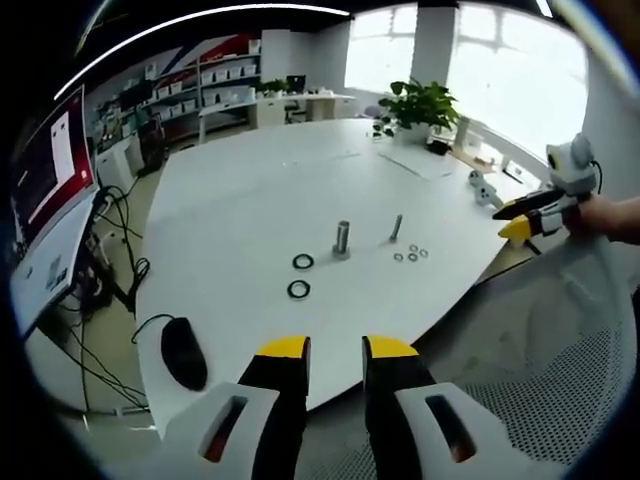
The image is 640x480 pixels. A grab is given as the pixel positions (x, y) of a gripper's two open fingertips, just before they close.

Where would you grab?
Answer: [[330, 241], [354, 236]]

